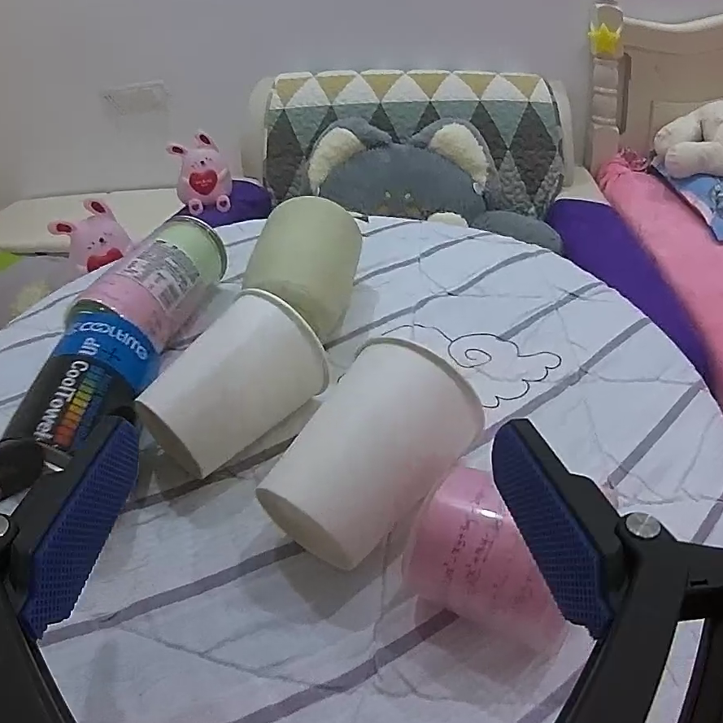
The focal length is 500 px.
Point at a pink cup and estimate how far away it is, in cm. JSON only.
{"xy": [468, 560], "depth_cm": 14.3}
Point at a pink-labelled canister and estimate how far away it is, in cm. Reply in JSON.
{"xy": [160, 281], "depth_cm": 32.3}
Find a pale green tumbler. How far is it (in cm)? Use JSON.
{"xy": [310, 241], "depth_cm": 33.4}
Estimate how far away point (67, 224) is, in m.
0.654
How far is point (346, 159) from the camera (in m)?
0.970
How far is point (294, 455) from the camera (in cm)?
19.2
